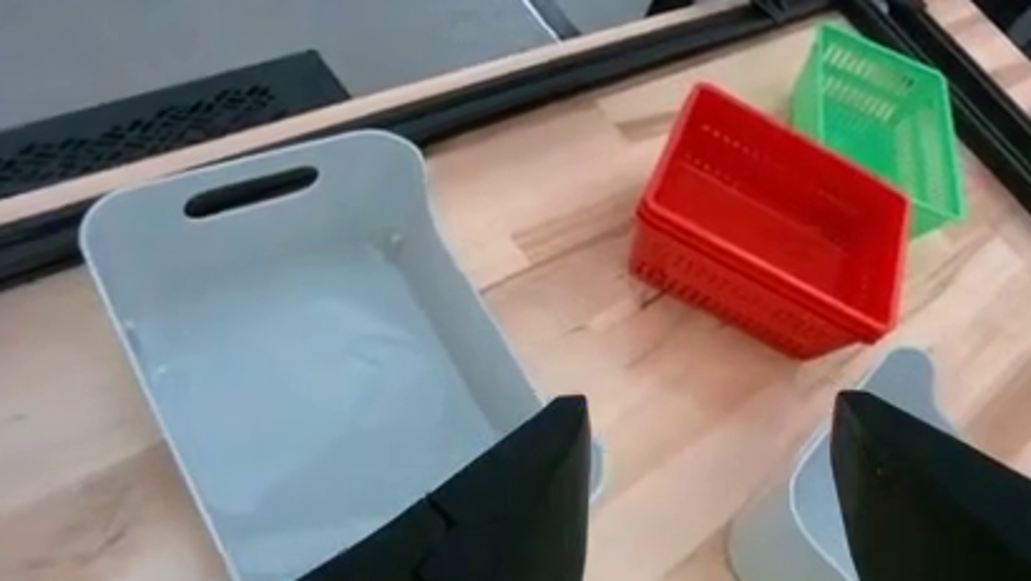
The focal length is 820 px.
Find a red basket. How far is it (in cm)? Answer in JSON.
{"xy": [738, 202], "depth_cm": 53.8}
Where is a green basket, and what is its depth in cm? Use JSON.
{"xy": [871, 106], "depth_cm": 64.1}
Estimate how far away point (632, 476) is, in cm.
41.8
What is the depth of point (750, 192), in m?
0.538
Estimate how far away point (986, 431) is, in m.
0.536
